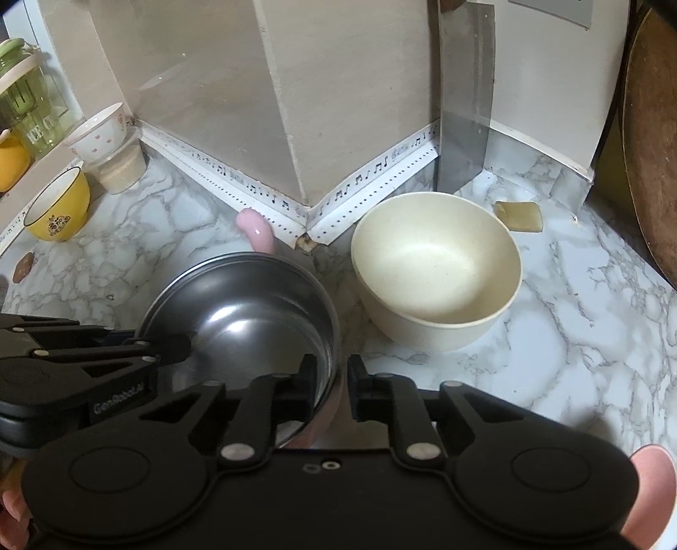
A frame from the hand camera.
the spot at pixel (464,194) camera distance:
11.7 inches
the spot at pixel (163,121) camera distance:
11.8 inches
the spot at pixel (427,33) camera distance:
6.7 inches
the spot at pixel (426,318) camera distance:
8.9 inches
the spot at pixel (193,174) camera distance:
11.2 inches
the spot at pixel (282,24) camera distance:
4.2 inches
